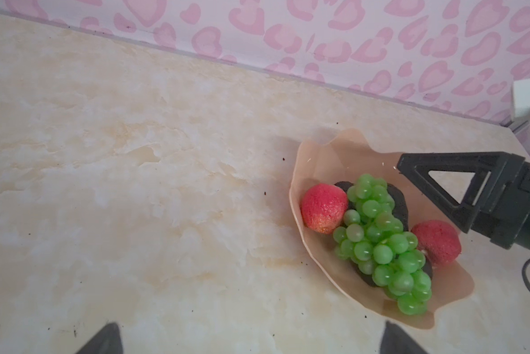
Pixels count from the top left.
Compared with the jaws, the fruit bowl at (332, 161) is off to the right.
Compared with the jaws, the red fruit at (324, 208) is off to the right.
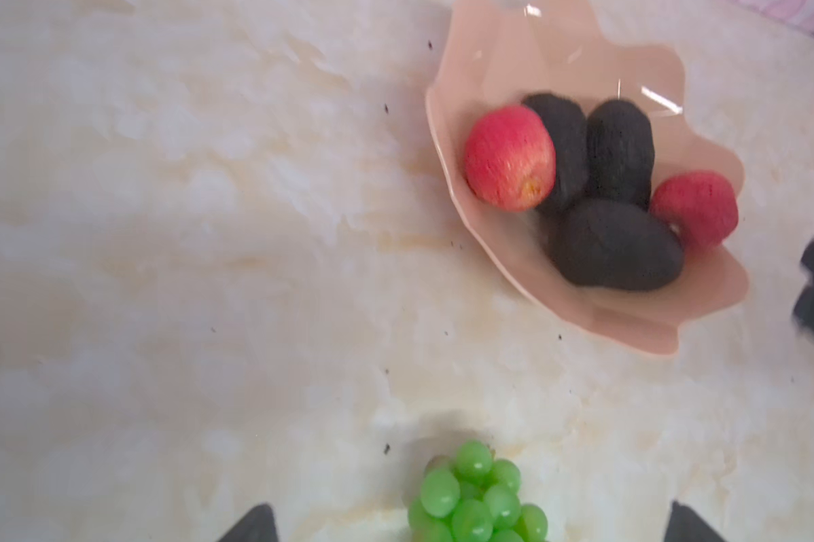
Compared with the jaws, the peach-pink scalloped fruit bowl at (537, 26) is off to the right.
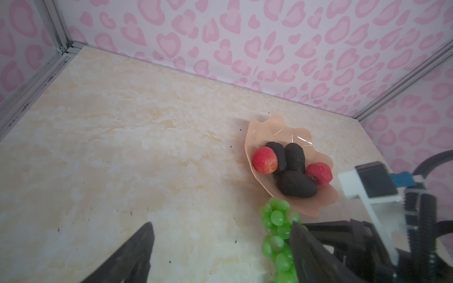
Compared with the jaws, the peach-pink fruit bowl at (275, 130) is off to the right.
